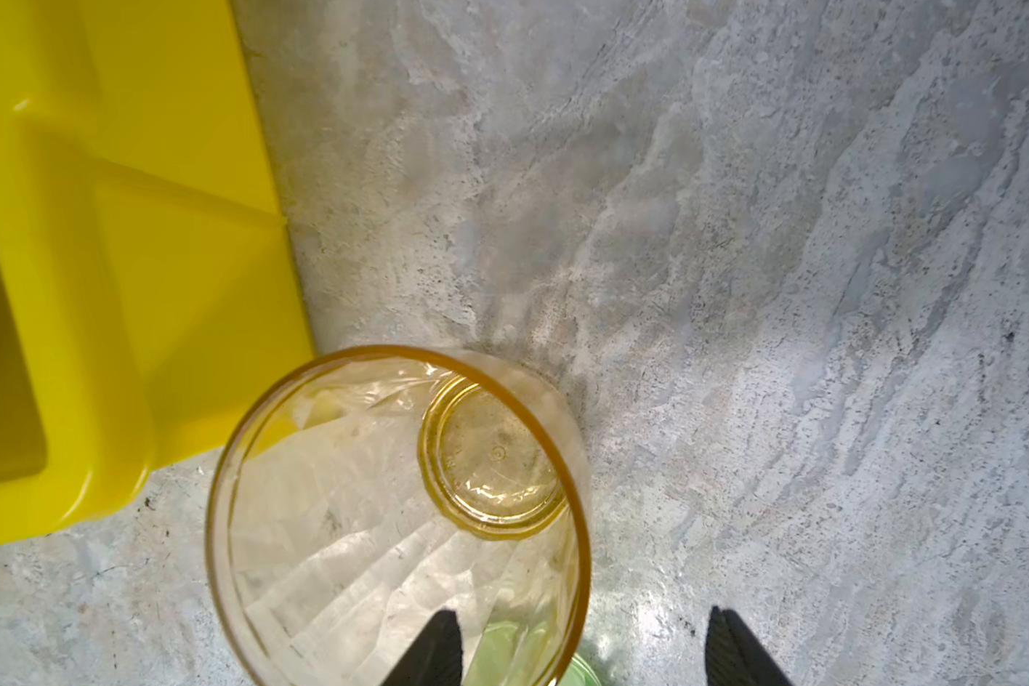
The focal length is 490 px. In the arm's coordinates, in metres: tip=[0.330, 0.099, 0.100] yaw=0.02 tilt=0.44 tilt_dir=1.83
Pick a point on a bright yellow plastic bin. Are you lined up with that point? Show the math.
Bright yellow plastic bin: at (152, 155)
Spot straight below the gripper: (578, 628)
Error right in the picture ≈ -0.115 m
Error up in the picture ≈ 0.099 m
Picture right, in the arm's axes = (cos(yaw), sin(yaw)) = (cos(0.02), sin(0.02)) = (1.000, 0.020)
Picture up, in the arm's axes = (-sin(yaw), cos(yaw)) = (-0.020, 1.000)
Move = error right · picture right + error up · picture up = -0.115 · (1.000, 0.020) + 0.099 · (-0.020, 1.000) = (-0.117, 0.097) m
Goal = tip + move = (0.330, 0.099) + (-0.117, 0.097) = (0.213, 0.196) m
Distance to move = √((-0.117)² + 0.097²) = 0.152 m
Lined up (within 0.02 m)? 0.152 ≥ 0.02, so no
